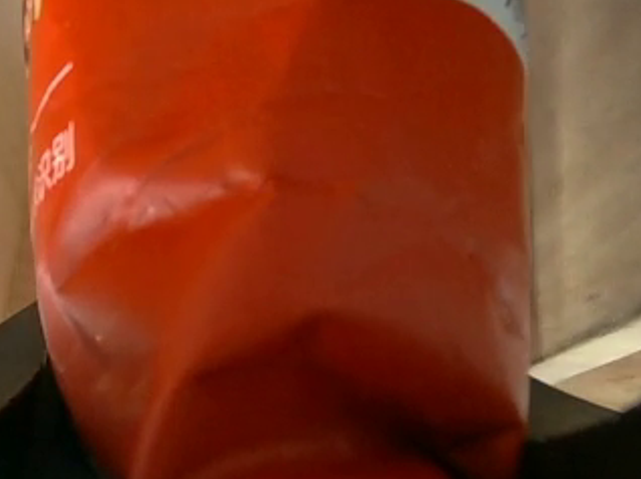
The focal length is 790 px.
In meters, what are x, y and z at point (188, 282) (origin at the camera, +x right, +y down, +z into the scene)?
(-0.011, 0.004, 0.065)

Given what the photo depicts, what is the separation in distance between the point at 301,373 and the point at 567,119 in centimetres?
16.2

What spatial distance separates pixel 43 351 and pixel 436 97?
5.2 cm

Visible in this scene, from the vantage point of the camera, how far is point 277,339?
0.213ft

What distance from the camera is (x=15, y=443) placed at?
0.224 feet

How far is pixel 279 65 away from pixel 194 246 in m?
0.017

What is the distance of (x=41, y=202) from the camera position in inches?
2.91

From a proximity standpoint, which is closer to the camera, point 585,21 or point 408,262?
point 408,262

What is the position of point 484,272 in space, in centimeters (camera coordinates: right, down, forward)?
(1.5, 0.3, 7.5)

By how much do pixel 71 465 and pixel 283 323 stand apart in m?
0.040

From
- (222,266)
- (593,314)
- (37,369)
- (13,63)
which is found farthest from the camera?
(13,63)

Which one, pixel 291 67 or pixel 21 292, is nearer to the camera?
pixel 291 67

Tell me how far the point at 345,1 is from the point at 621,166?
0.125 meters

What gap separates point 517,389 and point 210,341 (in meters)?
0.031

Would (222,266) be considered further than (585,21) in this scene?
No

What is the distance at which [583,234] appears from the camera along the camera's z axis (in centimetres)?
19.5

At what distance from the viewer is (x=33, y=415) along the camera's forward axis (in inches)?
2.97

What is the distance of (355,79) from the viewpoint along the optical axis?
7.0cm

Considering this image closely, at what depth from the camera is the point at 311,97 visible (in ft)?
0.223

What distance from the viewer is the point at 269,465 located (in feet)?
0.214

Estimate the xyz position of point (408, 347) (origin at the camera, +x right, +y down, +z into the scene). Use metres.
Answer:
(0.007, 0.009, 0.070)

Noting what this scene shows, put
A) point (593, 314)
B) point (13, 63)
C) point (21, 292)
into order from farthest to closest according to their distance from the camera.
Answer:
point (21, 292), point (13, 63), point (593, 314)

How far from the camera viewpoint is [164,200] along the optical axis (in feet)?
0.217
